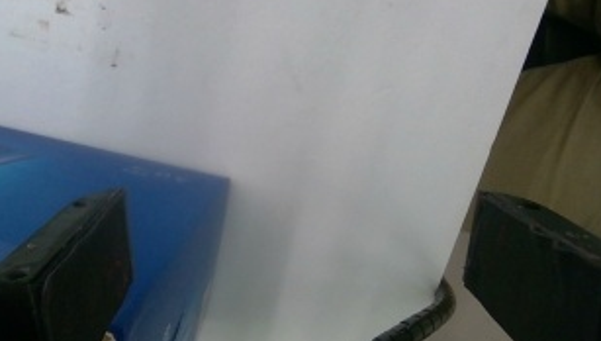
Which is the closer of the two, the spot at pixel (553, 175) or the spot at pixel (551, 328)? The spot at pixel (551, 328)
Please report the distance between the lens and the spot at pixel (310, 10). 23.6 centimetres
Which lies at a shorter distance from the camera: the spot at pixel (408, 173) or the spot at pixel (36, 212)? The spot at pixel (36, 212)
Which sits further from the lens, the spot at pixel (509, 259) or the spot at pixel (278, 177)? The spot at pixel (278, 177)
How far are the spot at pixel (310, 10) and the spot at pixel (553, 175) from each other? 24.2 centimetres
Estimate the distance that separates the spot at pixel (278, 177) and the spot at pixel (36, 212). 14.4 centimetres
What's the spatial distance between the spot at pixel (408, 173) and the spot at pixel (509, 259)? 16.8 centimetres
